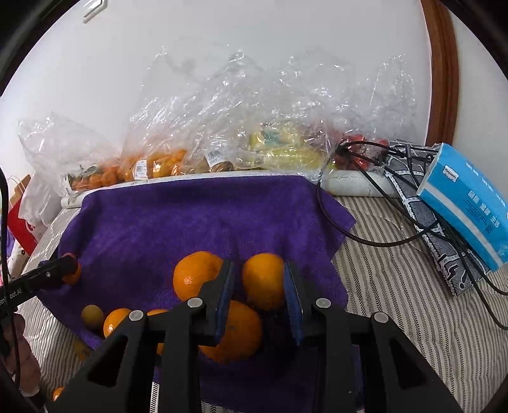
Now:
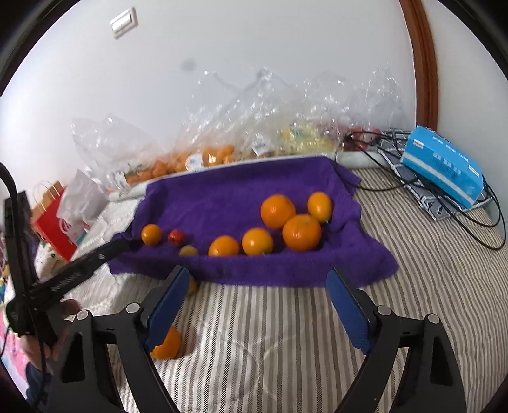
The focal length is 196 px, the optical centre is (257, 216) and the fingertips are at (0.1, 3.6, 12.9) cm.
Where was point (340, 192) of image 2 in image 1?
[314, 247]
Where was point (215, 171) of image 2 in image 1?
[151, 187]
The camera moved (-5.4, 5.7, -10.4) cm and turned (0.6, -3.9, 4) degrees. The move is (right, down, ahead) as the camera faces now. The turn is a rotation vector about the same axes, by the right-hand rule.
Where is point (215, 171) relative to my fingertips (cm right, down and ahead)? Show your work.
In image 1: (151, 187)
Lens distortion: too large to triangulate
Depth ≈ 35.4 cm
Right of the camera ≈ -7.9 cm
Down from the camera ≈ -8.3 cm
From the fingertips = (right, down, depth) - fingertips = (-7.9, -8.3, 35.4) - (0.1, 3.6, 12.9) = (-8.0, -11.9, 22.5) cm
Is that point where the fingertips would close? no
